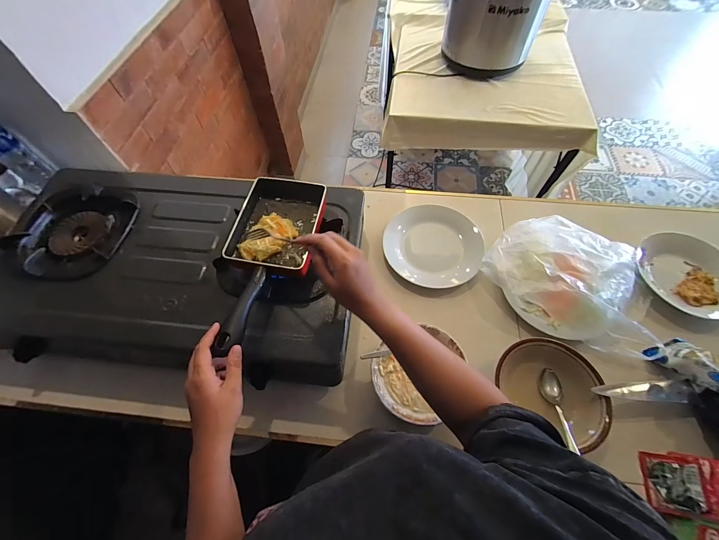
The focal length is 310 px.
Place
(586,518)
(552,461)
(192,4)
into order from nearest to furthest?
(586,518) < (552,461) < (192,4)

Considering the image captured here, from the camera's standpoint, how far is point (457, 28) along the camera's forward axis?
1.324m

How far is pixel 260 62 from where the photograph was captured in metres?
1.409

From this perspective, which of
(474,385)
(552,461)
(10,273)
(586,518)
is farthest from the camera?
(10,273)

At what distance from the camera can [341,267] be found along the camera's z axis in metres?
0.382

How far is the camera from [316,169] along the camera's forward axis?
7.767 feet

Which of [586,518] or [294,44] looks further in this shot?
[294,44]

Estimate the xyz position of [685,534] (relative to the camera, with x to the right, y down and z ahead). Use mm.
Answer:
(463, 376, 441)

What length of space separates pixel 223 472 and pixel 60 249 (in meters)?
0.574

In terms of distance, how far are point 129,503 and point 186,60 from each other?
1.677 m

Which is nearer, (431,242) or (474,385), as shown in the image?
(474,385)

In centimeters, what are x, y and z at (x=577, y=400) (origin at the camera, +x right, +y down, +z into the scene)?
(37.0, 22.2, 52.8)

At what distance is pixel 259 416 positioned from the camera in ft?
1.932

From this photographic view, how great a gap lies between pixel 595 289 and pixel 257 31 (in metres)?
1.546

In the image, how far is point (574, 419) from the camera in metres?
0.520

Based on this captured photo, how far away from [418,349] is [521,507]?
7.98 inches

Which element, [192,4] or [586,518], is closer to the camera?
[586,518]

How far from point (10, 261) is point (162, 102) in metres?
0.653

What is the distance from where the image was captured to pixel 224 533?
1.100ft

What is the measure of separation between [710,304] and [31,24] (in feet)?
5.025

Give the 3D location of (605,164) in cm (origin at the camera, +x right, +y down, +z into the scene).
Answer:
(165.6, -71.0, 209.4)

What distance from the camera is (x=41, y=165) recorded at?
80.0 cm

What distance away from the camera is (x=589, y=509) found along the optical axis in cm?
21.5
